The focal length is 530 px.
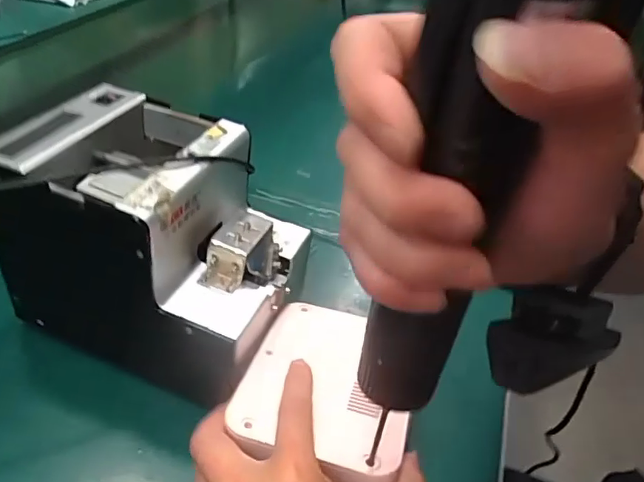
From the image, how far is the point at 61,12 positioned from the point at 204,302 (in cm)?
100.6

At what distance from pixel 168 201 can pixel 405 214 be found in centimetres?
16.8

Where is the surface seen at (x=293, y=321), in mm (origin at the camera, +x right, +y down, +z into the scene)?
(-21, 56, 362)

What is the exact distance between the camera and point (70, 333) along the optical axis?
371 millimetres

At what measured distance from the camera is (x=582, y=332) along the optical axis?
0.766 ft

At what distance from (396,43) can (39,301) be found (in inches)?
12.60

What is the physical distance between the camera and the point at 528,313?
0.240 m

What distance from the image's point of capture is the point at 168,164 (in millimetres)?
308

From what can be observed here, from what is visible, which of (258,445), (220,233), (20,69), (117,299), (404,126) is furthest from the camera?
(20,69)

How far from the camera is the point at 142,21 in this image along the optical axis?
112.2 centimetres

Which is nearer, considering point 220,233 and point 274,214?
point 220,233

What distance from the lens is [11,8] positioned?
1.056 metres

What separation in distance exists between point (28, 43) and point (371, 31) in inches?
39.42

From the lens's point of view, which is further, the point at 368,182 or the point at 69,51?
the point at 69,51

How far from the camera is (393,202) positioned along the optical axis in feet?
0.522

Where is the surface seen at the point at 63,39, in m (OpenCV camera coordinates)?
(-0.497, -0.384, 0.986)

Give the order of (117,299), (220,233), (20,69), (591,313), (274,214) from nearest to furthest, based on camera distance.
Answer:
(591,313)
(220,233)
(117,299)
(274,214)
(20,69)

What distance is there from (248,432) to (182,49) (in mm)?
875

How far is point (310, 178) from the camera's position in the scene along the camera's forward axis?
59.4cm

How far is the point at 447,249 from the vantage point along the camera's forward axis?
0.163 meters

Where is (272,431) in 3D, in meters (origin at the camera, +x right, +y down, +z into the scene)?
(-0.028, 0.103, 0.279)

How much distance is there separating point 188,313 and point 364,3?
4.067 ft
